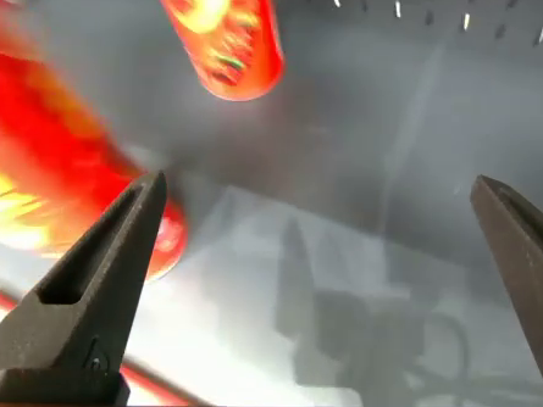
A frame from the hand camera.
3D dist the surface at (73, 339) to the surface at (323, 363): 0.191 m
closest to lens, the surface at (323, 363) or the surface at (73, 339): The surface at (73, 339)
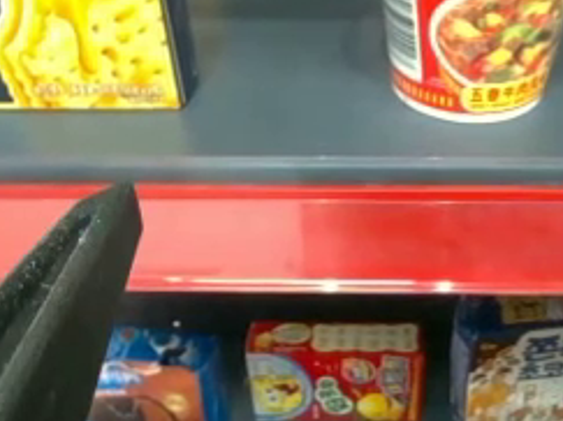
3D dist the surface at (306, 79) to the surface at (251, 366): 0.377 m
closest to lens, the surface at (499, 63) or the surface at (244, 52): The surface at (499, 63)
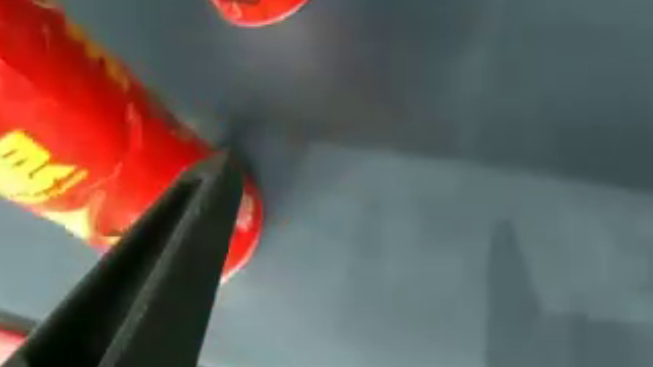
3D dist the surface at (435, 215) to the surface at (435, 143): 0.039 m
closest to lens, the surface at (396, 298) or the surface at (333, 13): The surface at (396, 298)
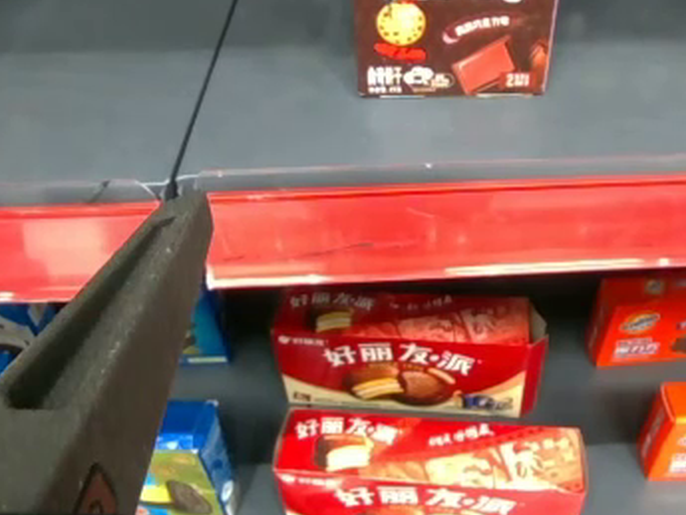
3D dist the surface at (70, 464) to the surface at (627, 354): 0.686 m
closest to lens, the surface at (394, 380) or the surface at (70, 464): The surface at (70, 464)
